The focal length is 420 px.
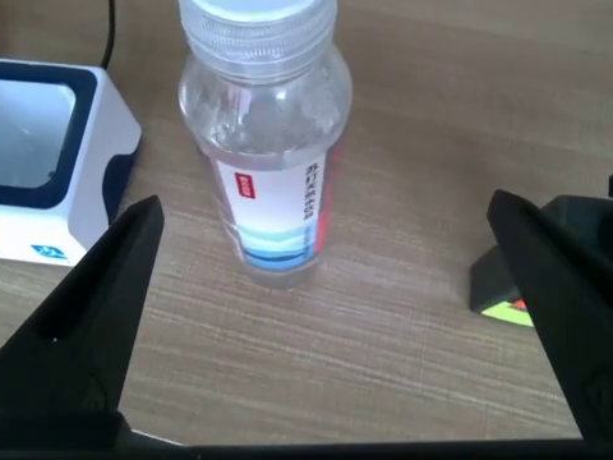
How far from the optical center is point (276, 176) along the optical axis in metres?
0.143

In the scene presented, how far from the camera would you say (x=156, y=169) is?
0.304 metres

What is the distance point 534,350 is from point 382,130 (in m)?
0.186

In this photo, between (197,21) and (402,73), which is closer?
(197,21)

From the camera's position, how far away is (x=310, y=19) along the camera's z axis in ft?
0.358

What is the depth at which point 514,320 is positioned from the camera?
10.50 inches

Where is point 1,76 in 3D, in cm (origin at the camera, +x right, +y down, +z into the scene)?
(-19.1, -9.7, 24.7)

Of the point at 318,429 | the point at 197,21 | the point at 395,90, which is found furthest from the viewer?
the point at 395,90

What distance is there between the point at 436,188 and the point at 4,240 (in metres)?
0.292

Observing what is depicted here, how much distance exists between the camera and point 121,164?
28.3 centimetres

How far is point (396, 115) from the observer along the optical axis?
0.330m

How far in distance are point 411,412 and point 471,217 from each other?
0.460 feet

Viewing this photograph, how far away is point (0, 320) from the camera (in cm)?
26.0

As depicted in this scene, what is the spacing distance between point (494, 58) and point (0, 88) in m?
0.374

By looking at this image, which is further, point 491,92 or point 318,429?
point 491,92

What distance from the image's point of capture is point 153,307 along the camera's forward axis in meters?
0.268

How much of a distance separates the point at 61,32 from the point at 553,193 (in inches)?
16.62

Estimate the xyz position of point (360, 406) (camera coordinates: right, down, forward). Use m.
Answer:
(0.032, 0.106, 0.250)

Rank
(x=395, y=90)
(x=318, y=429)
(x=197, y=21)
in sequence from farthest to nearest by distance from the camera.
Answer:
(x=395, y=90) → (x=318, y=429) → (x=197, y=21)

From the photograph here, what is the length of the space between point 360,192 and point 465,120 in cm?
10.8

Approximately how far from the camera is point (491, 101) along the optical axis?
13.36 inches

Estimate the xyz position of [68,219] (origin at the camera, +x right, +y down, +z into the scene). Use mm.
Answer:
(-135, -6, 226)

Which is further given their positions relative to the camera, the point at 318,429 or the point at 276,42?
the point at 318,429
